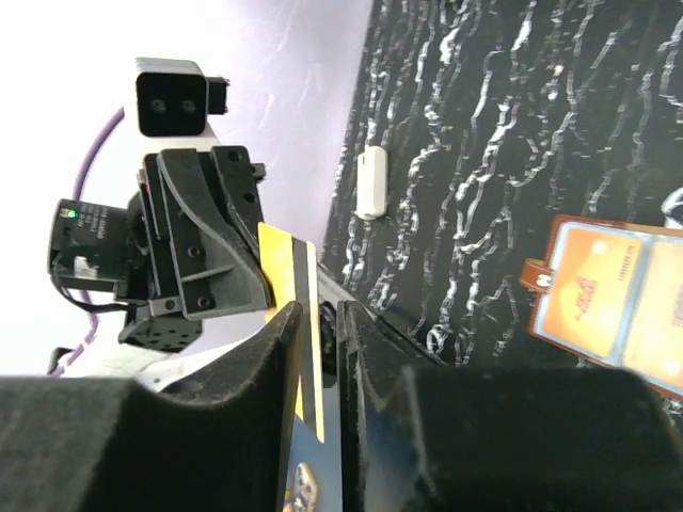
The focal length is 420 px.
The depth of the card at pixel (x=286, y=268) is 6.8 in.
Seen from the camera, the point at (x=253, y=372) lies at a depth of 3.3 in.
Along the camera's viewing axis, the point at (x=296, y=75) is 28.7 in out.
